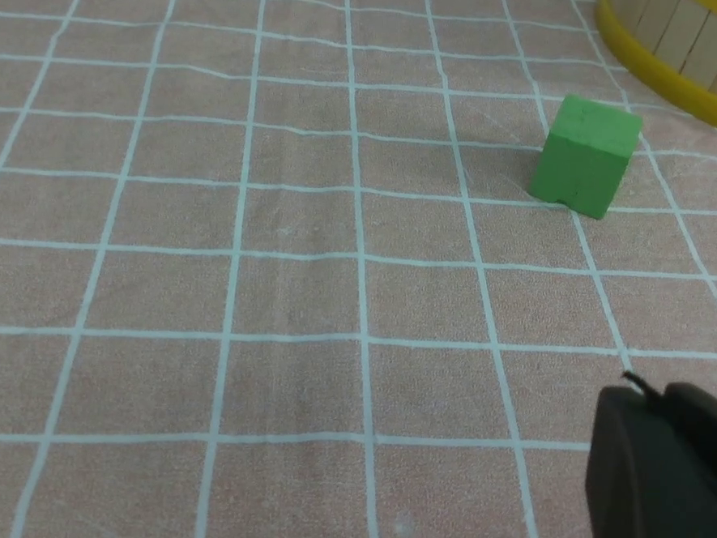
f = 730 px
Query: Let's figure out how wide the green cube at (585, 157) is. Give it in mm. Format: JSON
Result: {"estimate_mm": 35}
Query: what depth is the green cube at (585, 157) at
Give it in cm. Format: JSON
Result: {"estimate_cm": 30.6}
